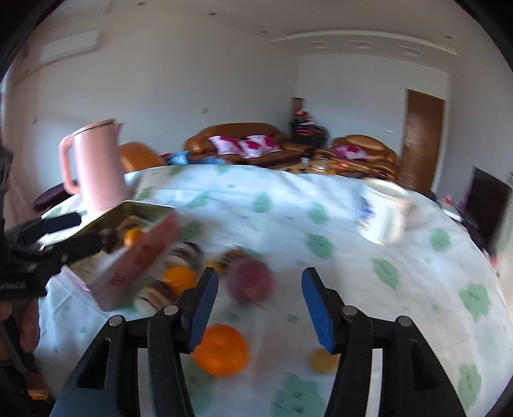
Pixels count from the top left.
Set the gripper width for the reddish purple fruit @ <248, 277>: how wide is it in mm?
50 millimeters
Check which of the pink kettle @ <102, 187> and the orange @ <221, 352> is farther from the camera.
the pink kettle
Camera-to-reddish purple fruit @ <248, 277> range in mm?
190 millimeters
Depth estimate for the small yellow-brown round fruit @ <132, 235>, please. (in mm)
261 millimeters
